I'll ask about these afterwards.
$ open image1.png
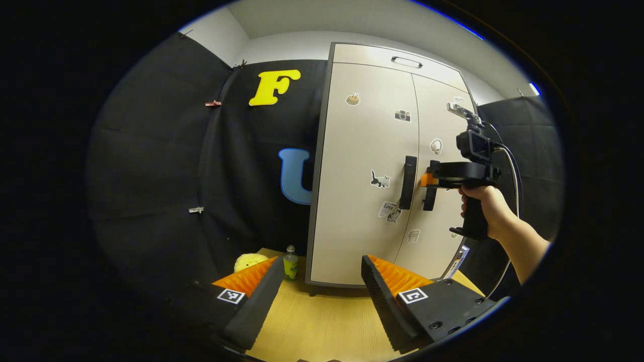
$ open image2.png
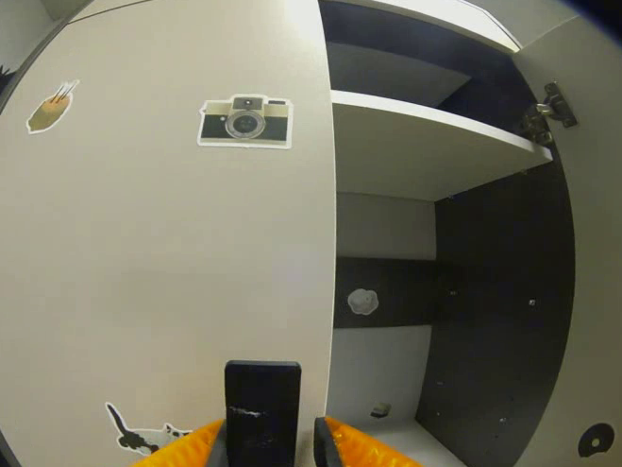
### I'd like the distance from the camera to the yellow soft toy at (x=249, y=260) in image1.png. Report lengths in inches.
About 21.8 inches

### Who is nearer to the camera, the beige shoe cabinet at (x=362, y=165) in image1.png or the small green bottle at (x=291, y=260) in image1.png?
The beige shoe cabinet

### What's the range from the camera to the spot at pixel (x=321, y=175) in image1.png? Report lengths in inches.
About 16.2 inches

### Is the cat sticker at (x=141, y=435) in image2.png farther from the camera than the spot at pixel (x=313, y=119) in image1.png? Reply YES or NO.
NO

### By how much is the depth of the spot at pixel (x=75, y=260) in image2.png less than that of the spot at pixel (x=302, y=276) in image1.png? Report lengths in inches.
20.3 inches

